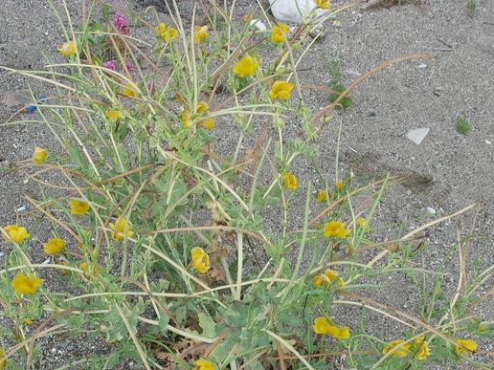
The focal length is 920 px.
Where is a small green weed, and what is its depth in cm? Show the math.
Position in the image: (337, 87)
Edges: (331, 61), (343, 110)
Size in pixels = sqrt((343 - 331)**2 + (110 - 61)**2) = 50 px
Real size ~ 11.2 cm
Depth = focal length * real size / size in pixels = 920 * 11.2 / 50 = 206.1 cm
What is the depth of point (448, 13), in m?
2.364
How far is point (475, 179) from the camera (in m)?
1.919
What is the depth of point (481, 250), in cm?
178.5
